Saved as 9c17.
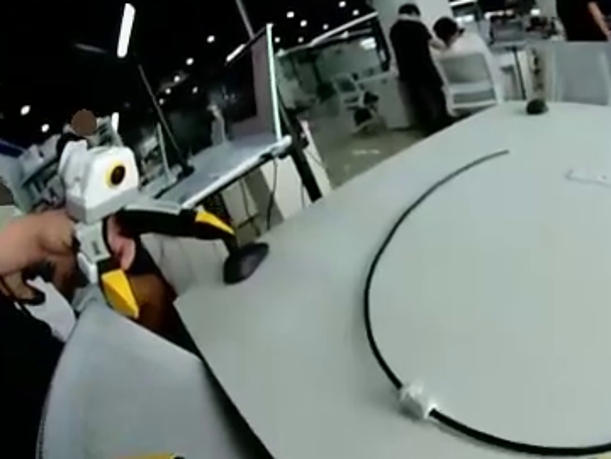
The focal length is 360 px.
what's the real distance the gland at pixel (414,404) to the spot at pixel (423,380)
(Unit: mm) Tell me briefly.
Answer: Looks like 33 mm.
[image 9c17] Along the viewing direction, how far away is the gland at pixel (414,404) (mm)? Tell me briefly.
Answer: Somewhere near 242 mm.
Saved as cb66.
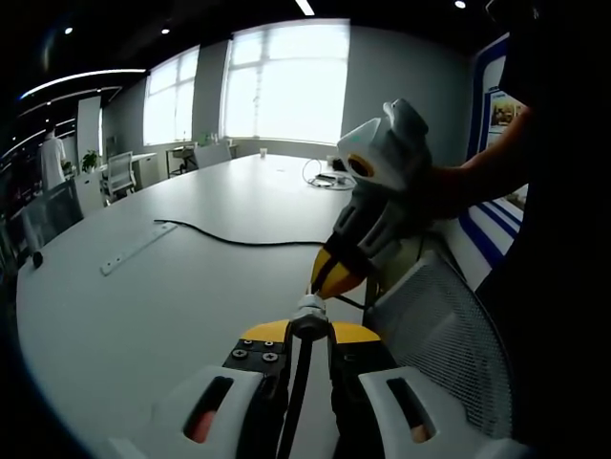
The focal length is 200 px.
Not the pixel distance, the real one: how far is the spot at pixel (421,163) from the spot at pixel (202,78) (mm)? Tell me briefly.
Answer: Around 3685 mm, point to point.
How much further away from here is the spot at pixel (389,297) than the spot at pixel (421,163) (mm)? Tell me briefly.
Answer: Close to 159 mm.
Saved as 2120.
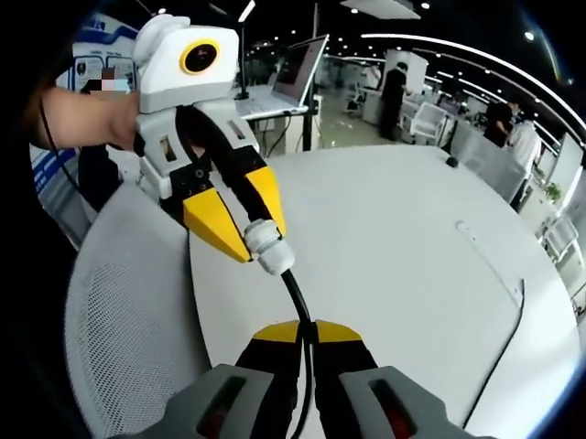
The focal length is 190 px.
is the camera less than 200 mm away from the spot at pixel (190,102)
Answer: Yep.
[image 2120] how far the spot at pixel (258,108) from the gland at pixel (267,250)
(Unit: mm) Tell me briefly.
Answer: About 534 mm apart.
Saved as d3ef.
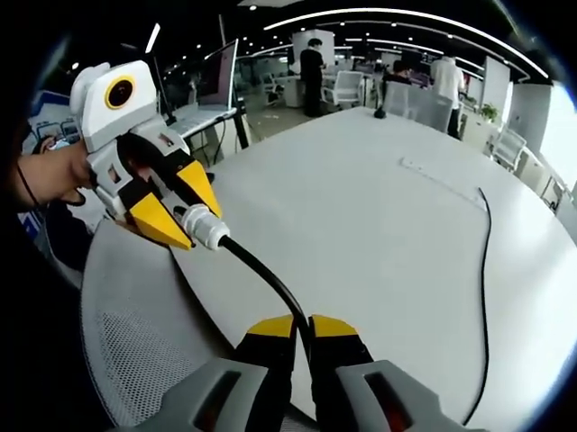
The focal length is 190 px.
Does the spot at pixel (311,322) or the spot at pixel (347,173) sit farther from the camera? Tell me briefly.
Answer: The spot at pixel (347,173) is the more distant one.
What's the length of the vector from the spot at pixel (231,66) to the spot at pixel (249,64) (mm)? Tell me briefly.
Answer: Around 5236 mm, point to point.
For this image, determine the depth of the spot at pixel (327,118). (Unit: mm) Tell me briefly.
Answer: 785 mm or so.
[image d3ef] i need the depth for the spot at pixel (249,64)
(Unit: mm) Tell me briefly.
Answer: Estimated at 3732 mm.
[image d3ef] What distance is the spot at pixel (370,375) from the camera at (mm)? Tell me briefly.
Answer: That's 44 mm.
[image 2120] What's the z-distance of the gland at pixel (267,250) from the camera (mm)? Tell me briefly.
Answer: The camera is 103 mm from the gland at pixel (267,250).
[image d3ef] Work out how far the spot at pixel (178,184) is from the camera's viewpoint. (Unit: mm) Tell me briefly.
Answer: I'd estimate 119 mm.
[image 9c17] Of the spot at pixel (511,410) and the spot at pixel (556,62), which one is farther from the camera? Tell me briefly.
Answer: The spot at pixel (556,62) lies farther out.
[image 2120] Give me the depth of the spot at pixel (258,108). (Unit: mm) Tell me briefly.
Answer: The camera is 482 mm from the spot at pixel (258,108).
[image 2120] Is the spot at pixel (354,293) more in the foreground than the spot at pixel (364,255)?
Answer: Yep.
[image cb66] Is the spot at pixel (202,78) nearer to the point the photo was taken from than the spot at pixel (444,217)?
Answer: Nope.
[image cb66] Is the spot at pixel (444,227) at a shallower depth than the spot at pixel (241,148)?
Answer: Yep.
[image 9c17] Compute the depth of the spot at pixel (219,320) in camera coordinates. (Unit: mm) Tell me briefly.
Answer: I'd estimate 499 mm.
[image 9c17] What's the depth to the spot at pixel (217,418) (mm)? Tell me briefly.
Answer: Maybe 337 mm.
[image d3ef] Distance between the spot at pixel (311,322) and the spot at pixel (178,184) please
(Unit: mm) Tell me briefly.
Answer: 129 mm
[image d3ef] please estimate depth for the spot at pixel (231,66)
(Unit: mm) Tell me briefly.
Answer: About 390 mm from the camera.
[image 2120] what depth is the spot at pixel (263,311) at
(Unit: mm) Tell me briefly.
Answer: About 243 mm from the camera.
